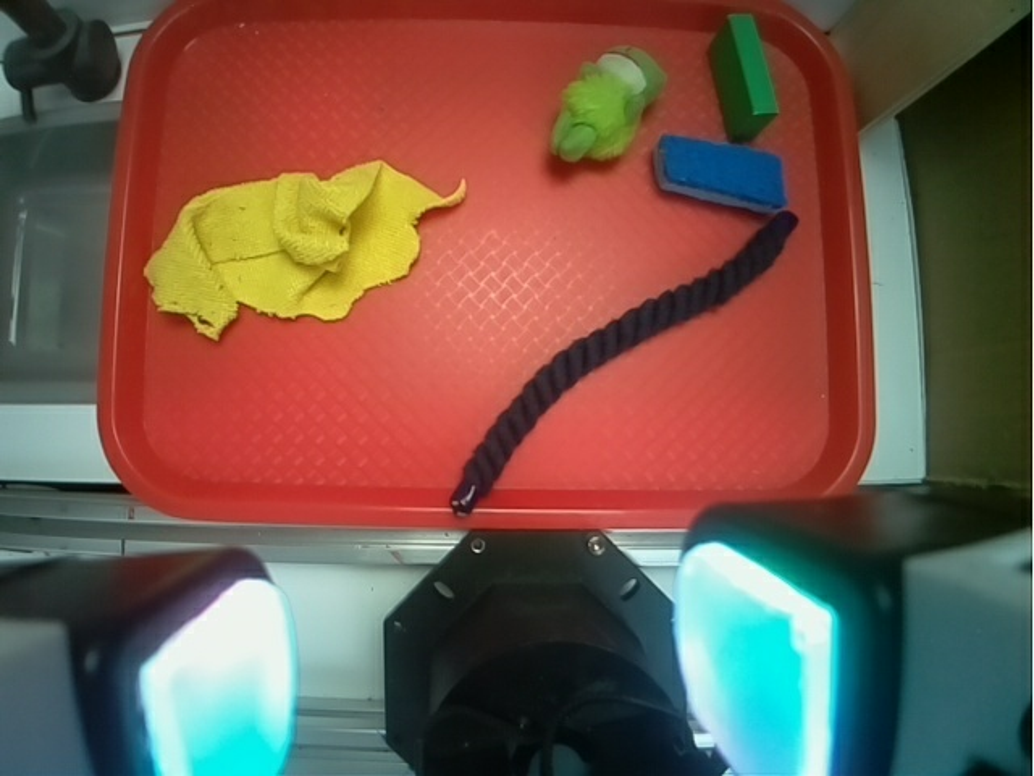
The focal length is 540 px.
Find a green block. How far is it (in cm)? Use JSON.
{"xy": [743, 75], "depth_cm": 27.0}
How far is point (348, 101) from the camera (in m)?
0.291
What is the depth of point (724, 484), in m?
0.290
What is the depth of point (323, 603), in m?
0.281
